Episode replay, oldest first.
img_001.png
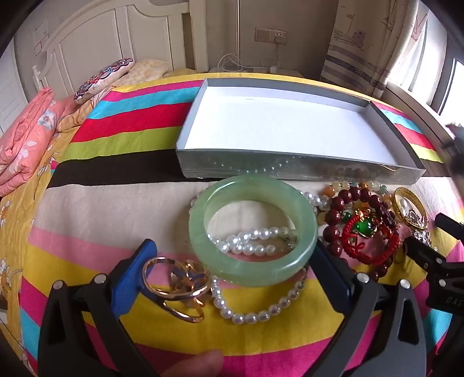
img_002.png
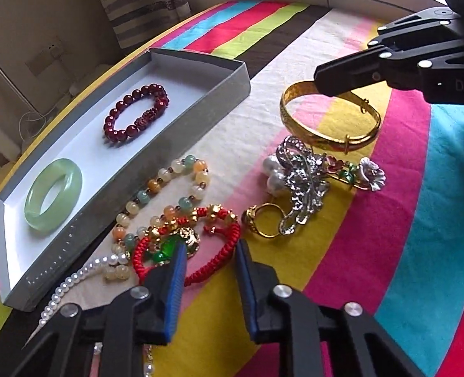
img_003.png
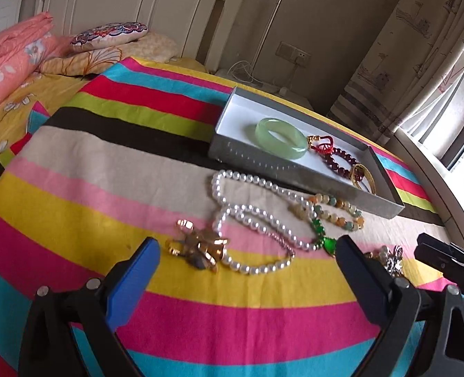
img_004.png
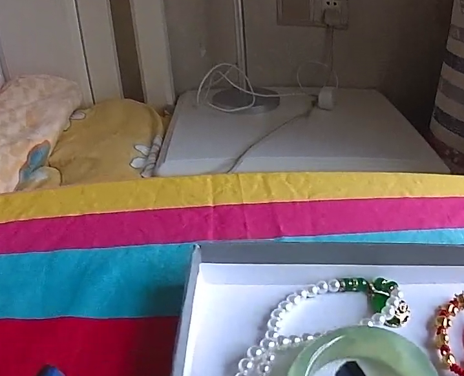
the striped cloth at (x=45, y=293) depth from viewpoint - 23.4 centimeters.
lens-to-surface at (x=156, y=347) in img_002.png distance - 10.7 centimeters.
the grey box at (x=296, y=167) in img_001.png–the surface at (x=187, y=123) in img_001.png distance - 10.2 centimeters.
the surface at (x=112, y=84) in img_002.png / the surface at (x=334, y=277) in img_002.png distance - 30.5 centimeters.
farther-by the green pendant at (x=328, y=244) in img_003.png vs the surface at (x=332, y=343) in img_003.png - 6.6 centimeters.
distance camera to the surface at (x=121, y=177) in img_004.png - 67.0 centimeters.
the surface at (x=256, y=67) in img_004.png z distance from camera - 95.8 centimeters.
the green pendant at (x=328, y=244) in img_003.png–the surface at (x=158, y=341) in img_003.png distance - 16.9 centimeters.
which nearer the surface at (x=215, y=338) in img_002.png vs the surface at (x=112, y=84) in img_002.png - The surface at (x=215, y=338) in img_002.png.
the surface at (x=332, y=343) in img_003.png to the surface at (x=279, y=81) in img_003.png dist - 114.8 centimeters.
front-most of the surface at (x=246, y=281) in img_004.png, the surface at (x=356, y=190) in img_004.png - The surface at (x=246, y=281) in img_004.png.
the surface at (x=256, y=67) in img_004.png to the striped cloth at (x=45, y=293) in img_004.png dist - 83.2 centimeters.
